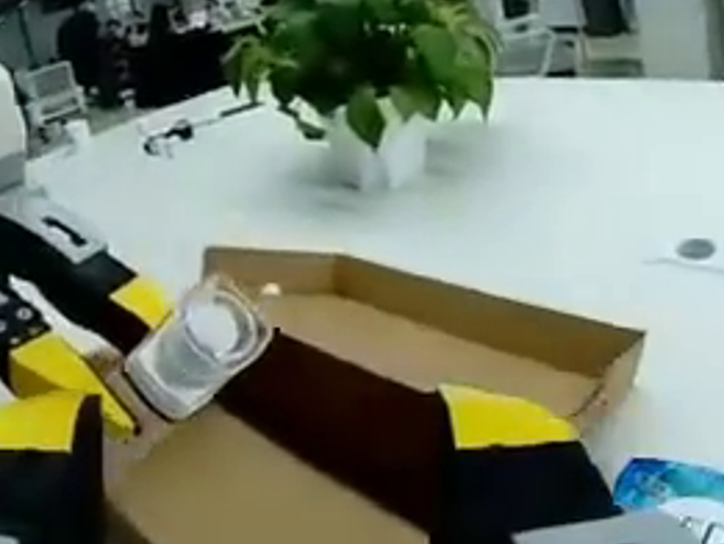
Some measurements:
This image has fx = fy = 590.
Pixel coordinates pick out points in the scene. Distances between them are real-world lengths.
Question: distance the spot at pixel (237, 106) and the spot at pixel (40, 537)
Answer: I get 157.9 cm.

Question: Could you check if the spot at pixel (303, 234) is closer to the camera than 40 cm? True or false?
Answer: false

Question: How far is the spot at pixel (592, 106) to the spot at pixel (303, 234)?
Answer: Somewhere around 55.1 cm.

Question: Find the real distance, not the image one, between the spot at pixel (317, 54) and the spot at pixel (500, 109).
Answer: About 45.9 cm, straight-line.

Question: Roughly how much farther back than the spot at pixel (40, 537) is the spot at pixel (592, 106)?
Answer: By about 84.5 cm.

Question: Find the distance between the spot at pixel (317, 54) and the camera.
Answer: Its depth is about 67.1 cm.

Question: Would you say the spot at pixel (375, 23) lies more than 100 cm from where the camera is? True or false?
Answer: false

